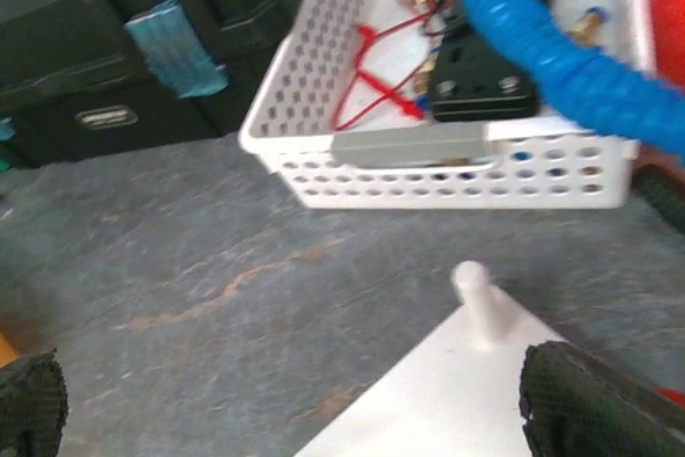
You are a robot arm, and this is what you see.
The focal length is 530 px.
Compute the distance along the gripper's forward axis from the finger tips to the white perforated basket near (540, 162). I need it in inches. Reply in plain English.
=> Something like 6.6 inches.
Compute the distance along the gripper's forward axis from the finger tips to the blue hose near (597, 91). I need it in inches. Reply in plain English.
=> Something like 5.0 inches.
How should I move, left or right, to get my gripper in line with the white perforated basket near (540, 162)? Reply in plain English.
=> Right for the white perforated basket near (540, 162).
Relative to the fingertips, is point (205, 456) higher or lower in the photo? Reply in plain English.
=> In the photo, point (205, 456) appears lower than the fingertips.
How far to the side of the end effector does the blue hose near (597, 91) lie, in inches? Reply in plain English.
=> 4.7 inches to the right or so.
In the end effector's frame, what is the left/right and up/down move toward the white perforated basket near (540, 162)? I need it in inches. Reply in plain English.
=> Shift 5.0 inches to the right and 1.1 inches down.
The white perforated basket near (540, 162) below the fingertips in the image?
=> No.
